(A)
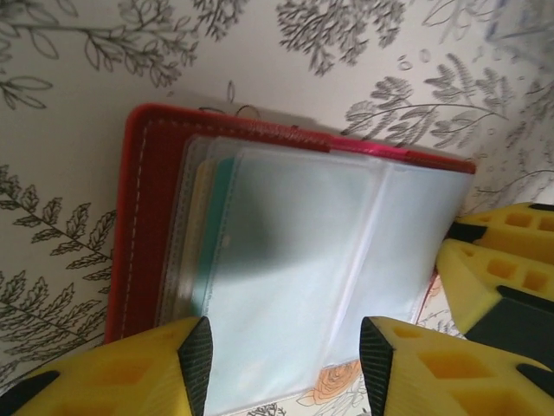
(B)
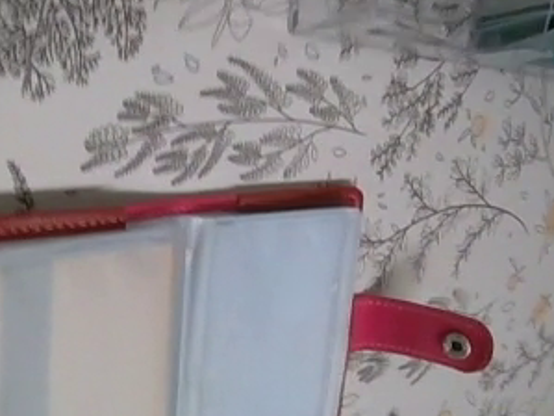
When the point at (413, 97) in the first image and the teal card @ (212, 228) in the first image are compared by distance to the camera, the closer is the teal card @ (212, 228) in the first image.
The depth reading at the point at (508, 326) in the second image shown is 36.4 cm.
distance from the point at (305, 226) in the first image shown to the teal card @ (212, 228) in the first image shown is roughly 3.0 cm
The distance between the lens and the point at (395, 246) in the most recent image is 28.2 cm.
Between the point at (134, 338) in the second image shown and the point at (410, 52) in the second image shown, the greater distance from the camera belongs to the point at (410, 52) in the second image shown.
